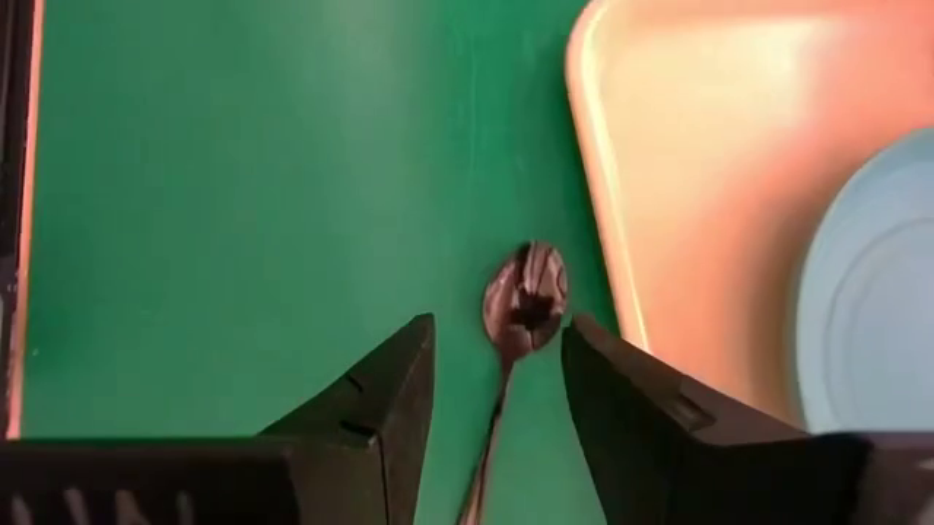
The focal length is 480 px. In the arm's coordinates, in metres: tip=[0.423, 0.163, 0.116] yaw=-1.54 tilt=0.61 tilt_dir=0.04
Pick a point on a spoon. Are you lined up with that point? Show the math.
Spoon: pixel (520, 321)
Where the gripper would land if lowered vertically: (487, 361)
Gap right in the picture ≈ 0.015 m
Gap up in the picture ≈ 0.018 m
Picture right, in the arm's axes = (cos(yaw), sin(yaw)) = (cos(-1.54), sin(-1.54)) = (0.031, -1.000)
Picture up, in the arm's axes = (-sin(yaw), cos(yaw)) = (1.000, 0.031)
Move = gap right × picture right + gap up × picture up = 0.015 × (0.031, -1.000) + 0.018 × (1.000, 0.031) = (0.018, -0.014) m
Target = tip + move = (0.423, 0.163) + (0.018, -0.014) = (0.441, 0.149) m
Distance to move = √(0.018² + (-0.014)²) = 0.023 m
Lined up (within 0.02 m)? 0.023 ≥ 0.02, so no
